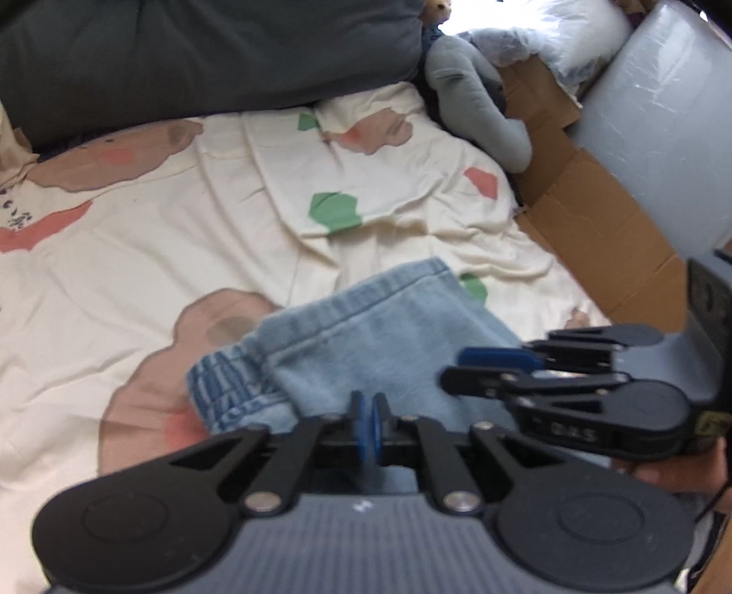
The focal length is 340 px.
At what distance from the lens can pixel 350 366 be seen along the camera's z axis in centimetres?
17.5

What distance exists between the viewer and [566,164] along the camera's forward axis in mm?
586

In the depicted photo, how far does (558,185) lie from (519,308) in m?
0.44

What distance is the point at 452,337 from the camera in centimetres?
22.8

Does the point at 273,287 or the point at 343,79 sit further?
the point at 343,79

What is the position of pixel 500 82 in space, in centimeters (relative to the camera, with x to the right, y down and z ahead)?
(29.1, -49.1, 54.0)

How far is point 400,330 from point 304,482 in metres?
0.14

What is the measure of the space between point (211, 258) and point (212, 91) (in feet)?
0.84

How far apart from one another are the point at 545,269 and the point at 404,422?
48.2 cm

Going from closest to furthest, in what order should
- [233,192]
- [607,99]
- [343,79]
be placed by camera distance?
[233,192] → [343,79] → [607,99]

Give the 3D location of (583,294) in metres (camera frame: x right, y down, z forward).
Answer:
(0.410, -0.036, 0.527)

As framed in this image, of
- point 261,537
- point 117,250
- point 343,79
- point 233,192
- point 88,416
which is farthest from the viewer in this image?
point 343,79

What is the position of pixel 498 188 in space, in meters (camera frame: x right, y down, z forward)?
(0.219, -0.202, 0.483)

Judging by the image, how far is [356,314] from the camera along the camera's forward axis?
18.9 cm

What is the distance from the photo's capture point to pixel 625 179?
0.52 meters

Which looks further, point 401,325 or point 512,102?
point 512,102

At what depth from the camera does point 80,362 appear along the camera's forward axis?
0.467 feet

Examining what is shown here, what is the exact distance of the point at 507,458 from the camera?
70 millimetres

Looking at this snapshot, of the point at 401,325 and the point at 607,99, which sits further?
the point at 607,99

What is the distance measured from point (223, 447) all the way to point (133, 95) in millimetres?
392

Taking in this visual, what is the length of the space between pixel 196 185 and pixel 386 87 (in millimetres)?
370

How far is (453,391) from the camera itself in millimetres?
195

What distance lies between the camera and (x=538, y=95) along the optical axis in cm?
53.8
